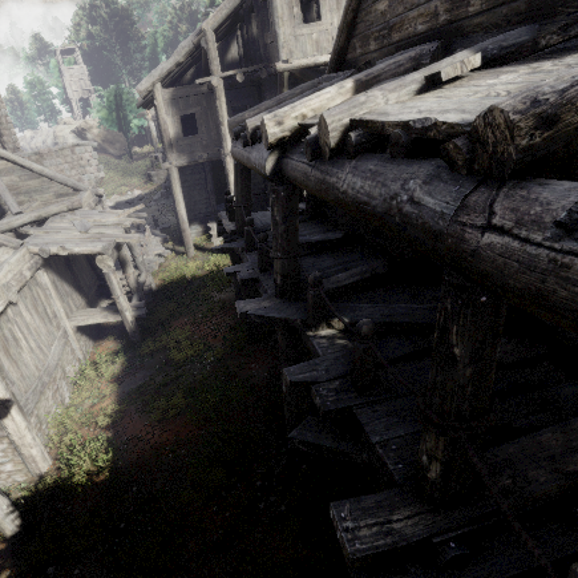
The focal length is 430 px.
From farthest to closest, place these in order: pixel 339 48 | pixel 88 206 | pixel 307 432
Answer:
pixel 88 206 > pixel 339 48 > pixel 307 432

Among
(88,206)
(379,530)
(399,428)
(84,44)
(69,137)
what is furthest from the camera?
(84,44)

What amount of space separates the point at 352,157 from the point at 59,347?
1245cm

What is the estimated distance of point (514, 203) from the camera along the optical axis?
89.8 inches

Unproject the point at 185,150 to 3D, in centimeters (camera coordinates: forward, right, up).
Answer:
(2054, -497, 642)

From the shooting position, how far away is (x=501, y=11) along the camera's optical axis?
5245 millimetres

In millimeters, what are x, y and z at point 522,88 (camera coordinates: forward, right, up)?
(3202, 1591, 1355)

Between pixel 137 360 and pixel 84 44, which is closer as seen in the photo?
pixel 137 360

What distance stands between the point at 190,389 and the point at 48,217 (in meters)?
10.1

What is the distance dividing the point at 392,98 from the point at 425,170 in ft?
5.55

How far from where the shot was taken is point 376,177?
142 inches

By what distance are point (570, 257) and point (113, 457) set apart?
32.8 feet

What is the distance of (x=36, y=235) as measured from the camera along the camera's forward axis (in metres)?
13.9

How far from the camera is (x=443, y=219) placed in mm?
2707

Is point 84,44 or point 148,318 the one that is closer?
point 148,318

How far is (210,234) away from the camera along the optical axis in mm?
23922

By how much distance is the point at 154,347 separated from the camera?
1393cm

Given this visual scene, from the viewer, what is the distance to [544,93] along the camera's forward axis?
242cm

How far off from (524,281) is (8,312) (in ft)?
41.1

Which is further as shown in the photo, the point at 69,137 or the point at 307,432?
the point at 69,137

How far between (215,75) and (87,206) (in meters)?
8.45

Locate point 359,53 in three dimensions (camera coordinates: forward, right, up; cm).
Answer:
(896, 133, 454)

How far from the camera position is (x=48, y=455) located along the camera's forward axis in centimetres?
1035
